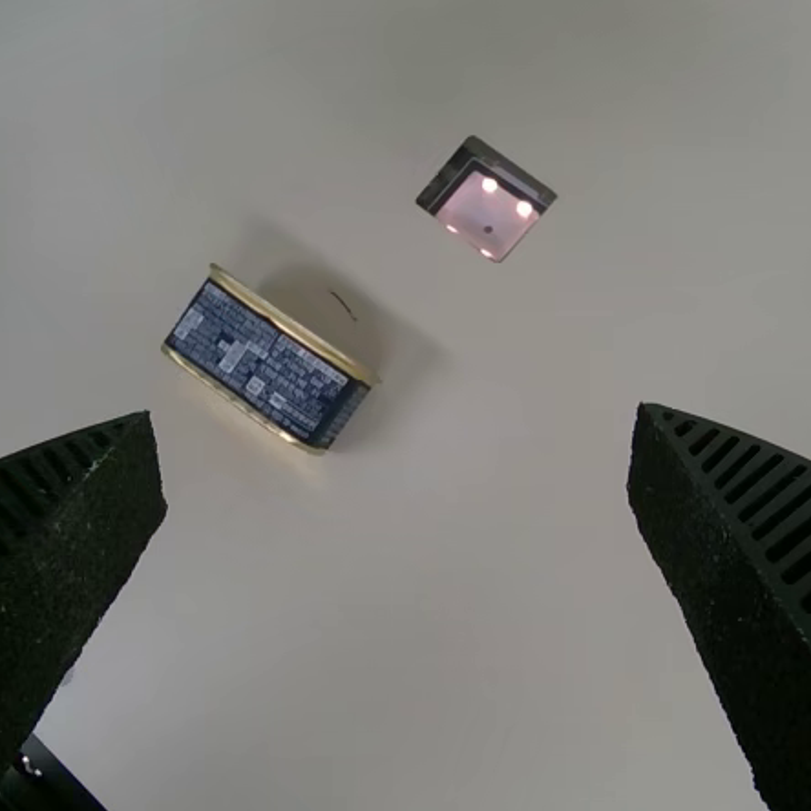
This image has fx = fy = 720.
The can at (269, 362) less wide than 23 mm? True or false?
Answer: False.
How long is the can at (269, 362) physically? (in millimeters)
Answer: 95 mm.
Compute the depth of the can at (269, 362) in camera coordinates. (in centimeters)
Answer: 33.9 cm.
